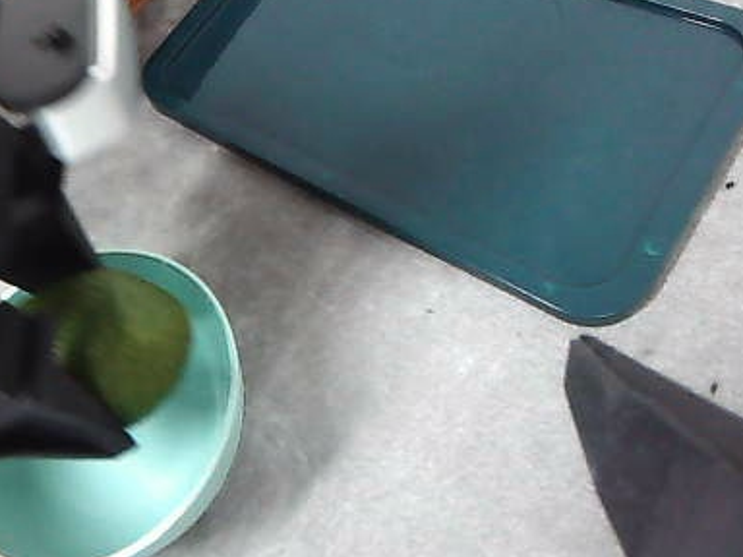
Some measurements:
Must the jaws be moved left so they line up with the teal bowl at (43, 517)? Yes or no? Yes
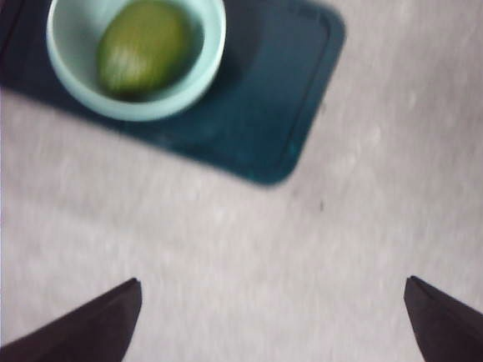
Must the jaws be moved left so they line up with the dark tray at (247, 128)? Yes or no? Yes
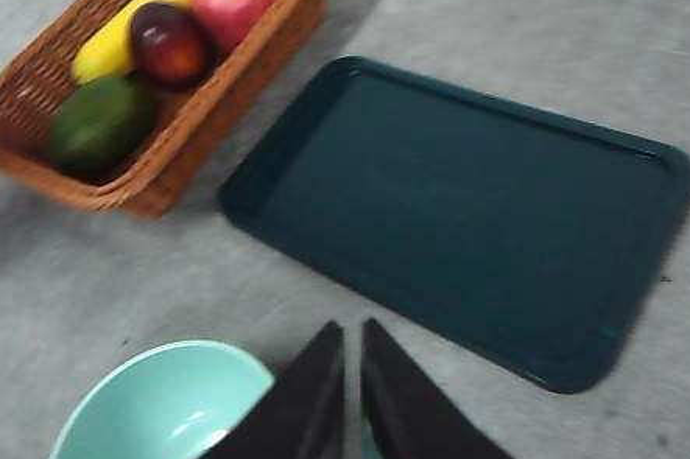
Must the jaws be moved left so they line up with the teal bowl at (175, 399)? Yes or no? Yes
